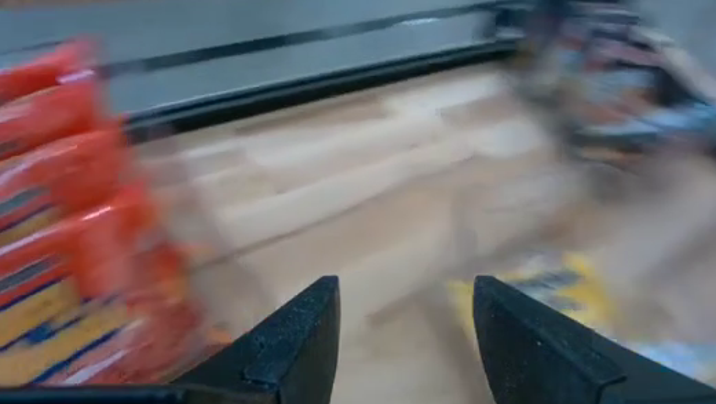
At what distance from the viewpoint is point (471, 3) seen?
2.429m

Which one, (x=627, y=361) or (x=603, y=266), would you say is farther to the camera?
(x=603, y=266)

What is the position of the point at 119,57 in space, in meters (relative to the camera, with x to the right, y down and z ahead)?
(-0.877, -0.530, 1.663)

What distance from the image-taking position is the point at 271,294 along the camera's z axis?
345 millimetres

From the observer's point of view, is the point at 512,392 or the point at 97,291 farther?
the point at 97,291

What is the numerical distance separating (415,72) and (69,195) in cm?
39.4

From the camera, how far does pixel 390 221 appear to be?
1.344ft

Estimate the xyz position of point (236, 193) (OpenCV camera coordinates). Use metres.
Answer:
(-0.106, -0.007, 0.392)

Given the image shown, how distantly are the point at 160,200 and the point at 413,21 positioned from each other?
2084 millimetres

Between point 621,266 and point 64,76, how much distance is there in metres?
0.495

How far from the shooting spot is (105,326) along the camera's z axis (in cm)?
24.9

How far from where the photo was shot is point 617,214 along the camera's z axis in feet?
1.569

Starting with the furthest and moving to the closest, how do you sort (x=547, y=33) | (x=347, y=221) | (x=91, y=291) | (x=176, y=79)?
(x=176, y=79)
(x=547, y=33)
(x=347, y=221)
(x=91, y=291)

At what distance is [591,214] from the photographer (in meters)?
0.469

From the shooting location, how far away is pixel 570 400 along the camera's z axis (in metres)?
0.063

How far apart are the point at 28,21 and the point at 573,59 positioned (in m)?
1.949

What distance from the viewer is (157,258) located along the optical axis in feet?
0.890

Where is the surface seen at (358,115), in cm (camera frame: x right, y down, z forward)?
(0.1, -9.3, 48.2)

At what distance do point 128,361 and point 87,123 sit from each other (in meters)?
0.147

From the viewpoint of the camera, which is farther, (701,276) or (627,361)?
(701,276)

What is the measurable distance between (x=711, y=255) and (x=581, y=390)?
0.544m

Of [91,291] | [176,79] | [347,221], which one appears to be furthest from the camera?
[176,79]

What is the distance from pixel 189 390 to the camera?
36 mm
